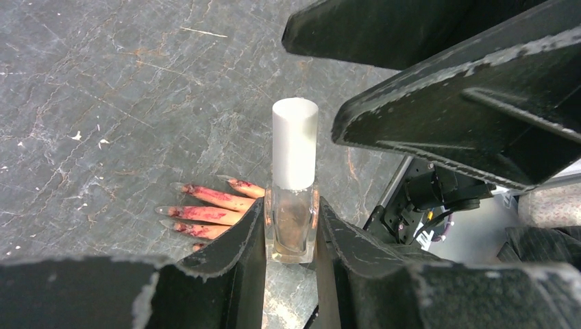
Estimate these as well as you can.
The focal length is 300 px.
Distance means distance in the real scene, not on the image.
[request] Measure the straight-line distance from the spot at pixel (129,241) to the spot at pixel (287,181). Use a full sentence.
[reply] The distance from the spot at pixel (129,241) to the spot at pixel (287,181) is 28.0 centimeters.
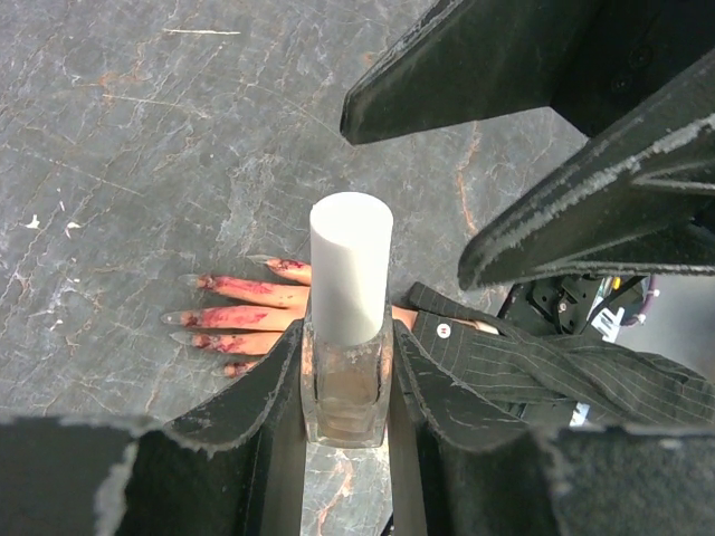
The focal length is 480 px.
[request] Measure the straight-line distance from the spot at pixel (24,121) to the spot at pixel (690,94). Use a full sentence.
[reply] The distance from the spot at pixel (24,121) to the spot at pixel (690,94) is 42.6 centimeters.
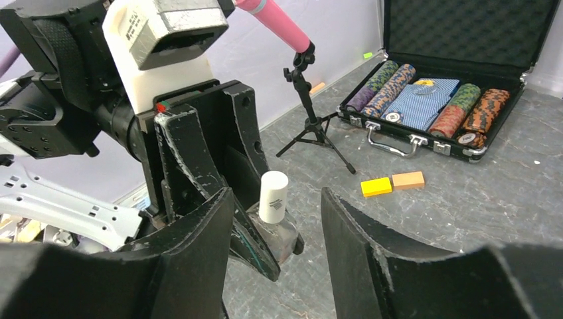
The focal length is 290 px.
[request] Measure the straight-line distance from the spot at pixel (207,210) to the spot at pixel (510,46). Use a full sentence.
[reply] The distance from the spot at pixel (207,210) to the spot at pixel (510,46) is 65.9 centimeters.
